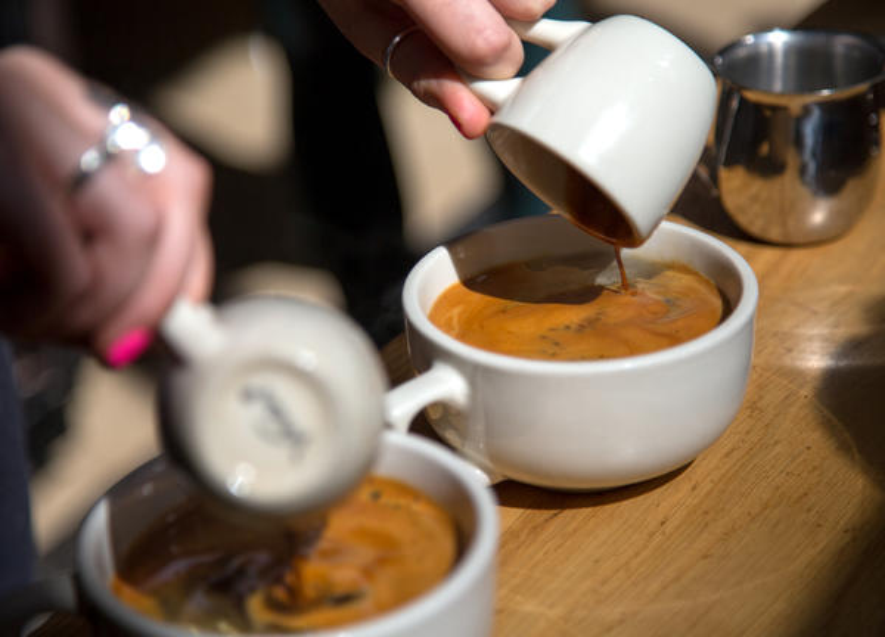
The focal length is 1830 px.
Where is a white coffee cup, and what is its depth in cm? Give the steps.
Pixel: (575, 395)
Edges: (387, 395), (747, 369)
Apparent span = √((747 - 387)² + (395 - 369)²) = 361 px
True span ≈ 11.4 cm
Distance from the camera = focal length · true span / apparent span = 1830 · 11.4 / 361 = 57.8 cm
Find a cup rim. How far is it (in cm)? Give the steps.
Pixel: (592, 366)
Edges: (409, 322), (754, 307)
Apparent span = √((754 - 409)² + (322 - 307)²) = 345 px
True span ≈ 11.0 cm
Distance from the camera = focal length · true span / apparent span = 1830 · 11.0 / 345 = 58.3 cm
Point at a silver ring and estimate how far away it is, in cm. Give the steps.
Pixel: (118, 145)
Edges: (71, 177), (152, 133)
Apparent span = √((152 - 71)² + (177 - 133)²) = 92 px
True span ≈ 2.2 cm
Distance from the camera = focal length · true span / apparent span = 1830 · 2.2 / 92 = 43.8 cm
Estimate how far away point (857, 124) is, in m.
0.760
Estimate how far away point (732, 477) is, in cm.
61.3
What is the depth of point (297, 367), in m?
0.446
